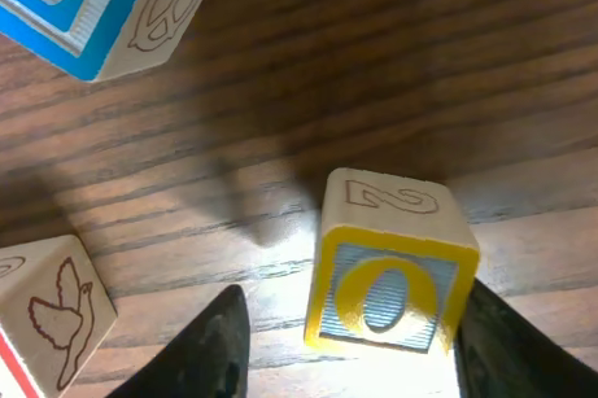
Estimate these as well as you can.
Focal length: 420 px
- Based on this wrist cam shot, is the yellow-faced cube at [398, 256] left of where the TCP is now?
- No.
